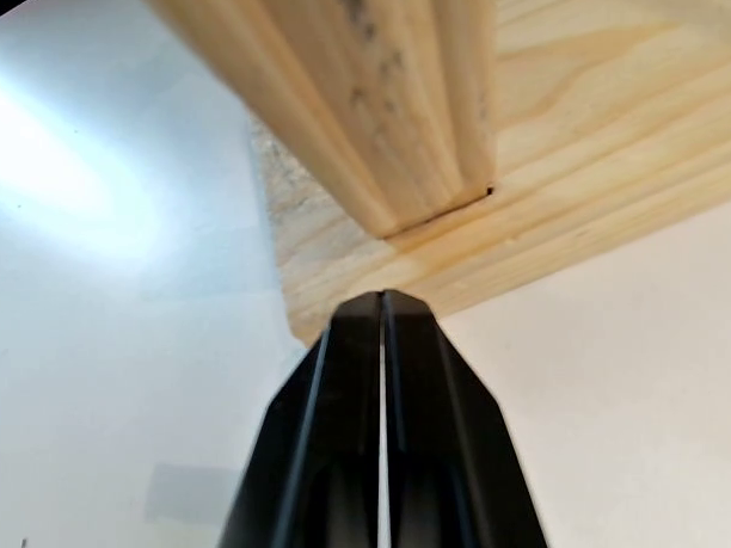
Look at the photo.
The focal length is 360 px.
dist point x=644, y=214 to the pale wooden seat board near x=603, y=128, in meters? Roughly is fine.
0.03
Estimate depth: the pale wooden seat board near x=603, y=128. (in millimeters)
124
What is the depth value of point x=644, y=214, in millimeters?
114
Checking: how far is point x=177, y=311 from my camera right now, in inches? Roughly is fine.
6
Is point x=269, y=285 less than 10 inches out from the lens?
yes
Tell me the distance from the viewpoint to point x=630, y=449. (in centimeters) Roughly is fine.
9
